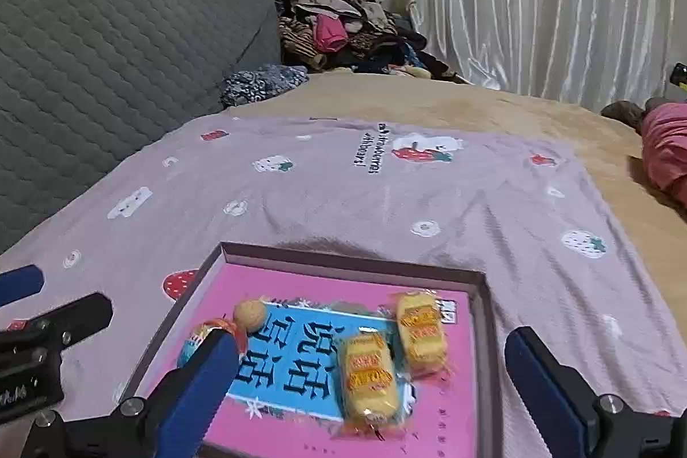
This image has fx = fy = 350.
Operator: After spinning the image half a turn, is the grey quilted headboard seen at (x=102, y=63) on the right-hand side?
Robot: yes
Operator: If the robot kept only the right half of the image, would the part of the grey quilted headboard seen at (x=102, y=63) still be visible?
Robot: no
